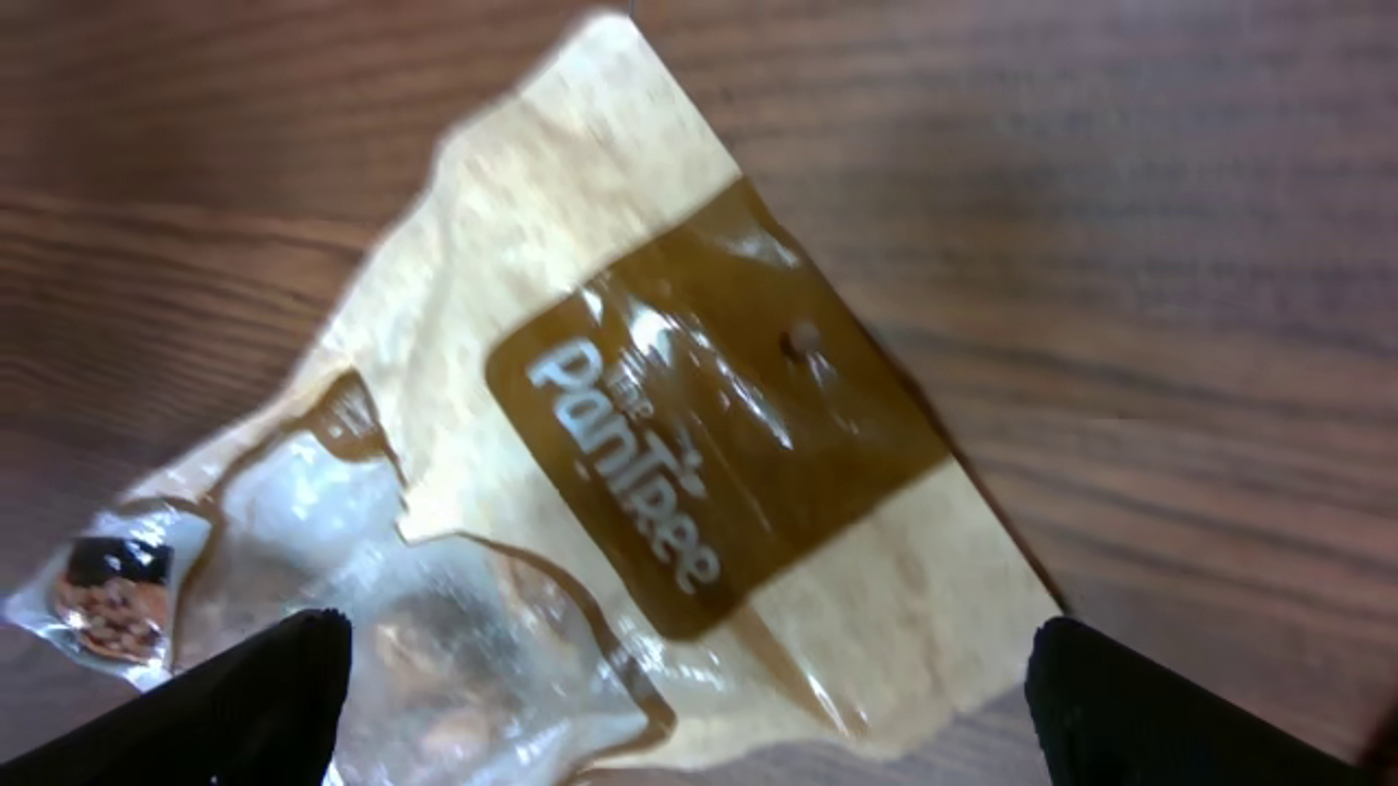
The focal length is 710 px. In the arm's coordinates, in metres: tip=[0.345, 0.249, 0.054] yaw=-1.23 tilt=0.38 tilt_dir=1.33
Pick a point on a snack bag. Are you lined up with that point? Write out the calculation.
Snack bag: at (481, 328)
Spot straight below the gripper: (779, 502)
Offset right in the picture ~ -0.067 m
Offset up in the picture ~ 0.033 m
Picture right, in the arm's axes = (cos(yaw), sin(yaw)) = (cos(-1.23), sin(-1.23)) = (0.334, -0.942)
Picture up, in the arm's axes = (-sin(yaw), cos(yaw)) = (0.942, 0.334)
Move = offset right * picture right + offset up * picture up = -0.067 * (0.334, -0.942) + 0.033 * (0.942, 0.334) = (0.009, 0.074) m
Target = tip + move = (0.345, 0.249) + (0.009, 0.074) = (0.354, 0.323) m
Distance to move = sqrt(0.009**2 + 0.074**2) = 0.075 m
Lined up (within 0.02 m)? 0.075 >= 0.02, so no
